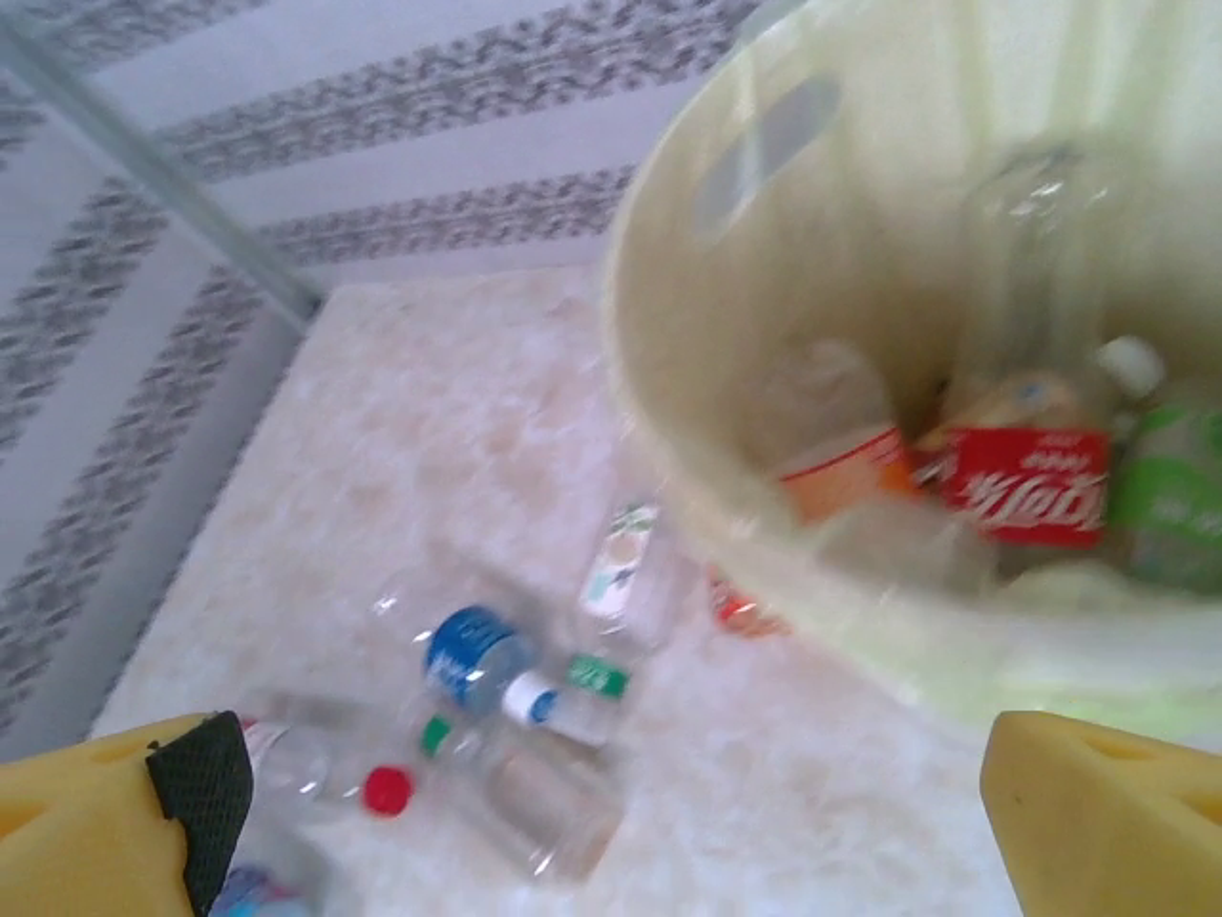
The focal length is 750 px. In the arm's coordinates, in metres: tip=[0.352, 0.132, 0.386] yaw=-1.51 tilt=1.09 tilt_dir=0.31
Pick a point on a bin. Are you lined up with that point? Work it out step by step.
Bin: at (659, 411)
Where the gripper would land if lowered straight down: (927, 908)
Error right in the image ≈ -0.020 m
Error up in the image ≈ 0.115 m
Image right, in the arm's axes = (cos(yaw), sin(yaw)) = (cos(-1.51), sin(-1.51)) = (0.061, -0.998)
Image up, in the arm's axes = (-sin(yaw), cos(yaw)) = (0.998, 0.061)
Move = error right · image right + error up · image up = -0.020 · (0.061, -0.998) + 0.115 · (0.998, 0.061) = (0.114, 0.027) m
New position = tip + move = (0.352, 0.132) + (0.114, 0.027) = (0.466, 0.159) m
Distance to move = √(0.114² + 0.027²) = 0.117 m
Lined up (within 0.02 m)? 0.117 ≥ 0.02, so no
